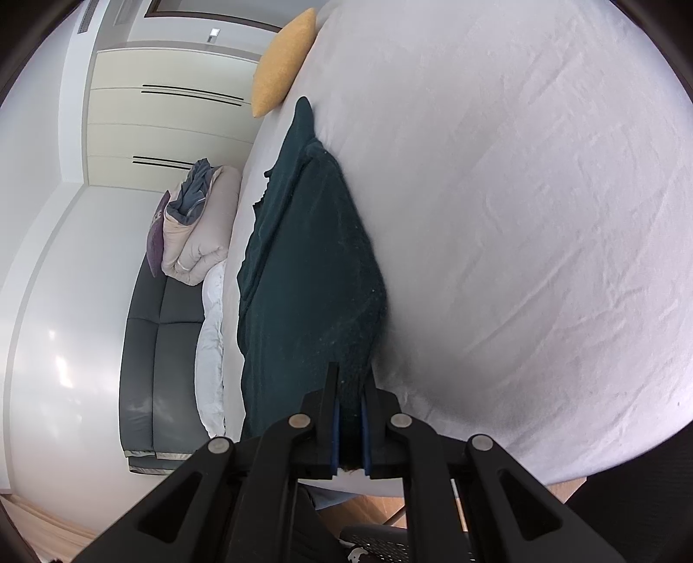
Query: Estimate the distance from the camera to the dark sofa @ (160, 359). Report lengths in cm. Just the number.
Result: 135.2
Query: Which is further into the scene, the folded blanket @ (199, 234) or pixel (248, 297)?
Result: folded blanket @ (199, 234)
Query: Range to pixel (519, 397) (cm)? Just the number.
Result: 7.4
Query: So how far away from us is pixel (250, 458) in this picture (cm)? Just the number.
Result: 6.5
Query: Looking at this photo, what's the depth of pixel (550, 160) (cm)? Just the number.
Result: 6.4
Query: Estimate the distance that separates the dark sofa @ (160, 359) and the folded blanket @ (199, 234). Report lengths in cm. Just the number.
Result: 83.5
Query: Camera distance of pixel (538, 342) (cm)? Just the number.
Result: 7.0
